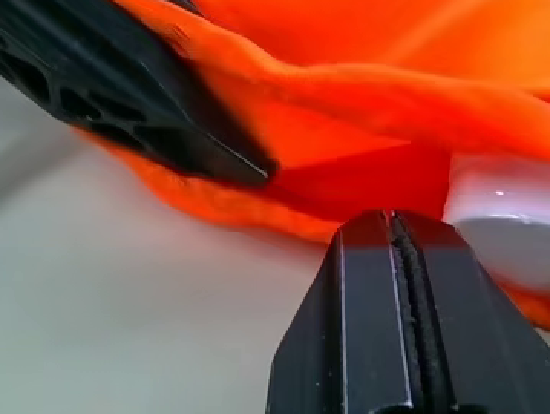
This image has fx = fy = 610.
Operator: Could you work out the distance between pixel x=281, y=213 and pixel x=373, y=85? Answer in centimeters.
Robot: That's roughly 4.1 centimeters.
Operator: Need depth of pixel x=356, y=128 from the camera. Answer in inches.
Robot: Its depth is about 4.1 inches.
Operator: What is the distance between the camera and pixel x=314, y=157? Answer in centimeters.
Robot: I'd estimate 11.3 centimeters.
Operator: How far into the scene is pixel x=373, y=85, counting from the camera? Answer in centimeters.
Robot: The depth is 9.2 centimeters.
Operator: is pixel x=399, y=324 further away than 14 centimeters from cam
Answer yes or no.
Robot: No
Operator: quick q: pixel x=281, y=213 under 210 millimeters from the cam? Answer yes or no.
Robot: Yes
